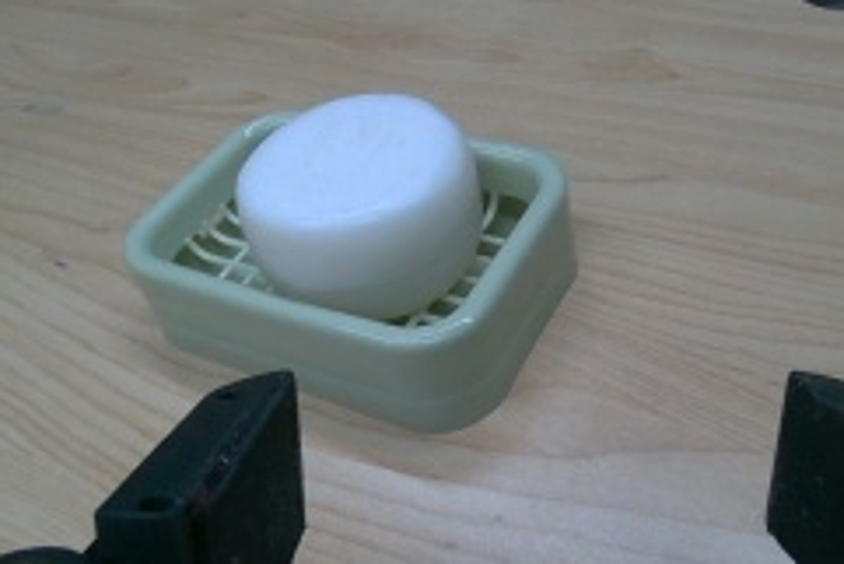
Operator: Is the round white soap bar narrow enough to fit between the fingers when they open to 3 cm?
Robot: no
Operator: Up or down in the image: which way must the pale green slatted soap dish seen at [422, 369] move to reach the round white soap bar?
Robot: up
